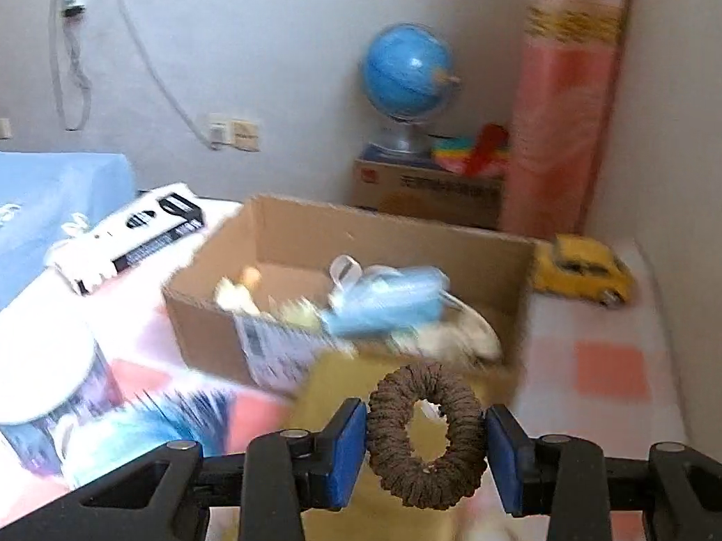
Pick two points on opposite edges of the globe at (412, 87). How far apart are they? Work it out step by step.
True span ≈ 18.9 cm
Endpoints: (368, 98), (456, 78)
Span in the image = √((456 - 368)² + (98 - 78)²) = 90 px
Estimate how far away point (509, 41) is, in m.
1.093
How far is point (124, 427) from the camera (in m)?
0.259
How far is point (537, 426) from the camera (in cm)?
32.1
